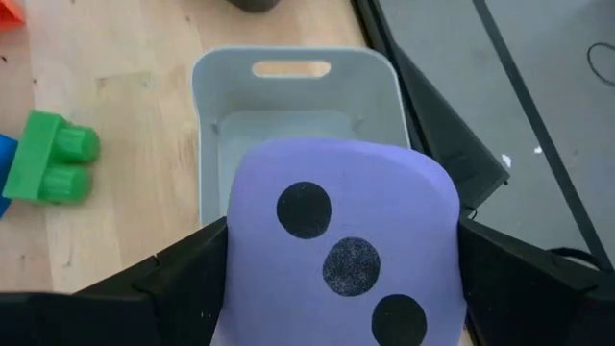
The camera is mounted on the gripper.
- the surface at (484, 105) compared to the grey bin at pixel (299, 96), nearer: The grey bin at pixel (299, 96).
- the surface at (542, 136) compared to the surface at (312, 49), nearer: The surface at (312, 49).
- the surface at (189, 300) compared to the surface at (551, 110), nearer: The surface at (189, 300).
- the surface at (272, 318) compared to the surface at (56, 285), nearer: The surface at (272, 318).
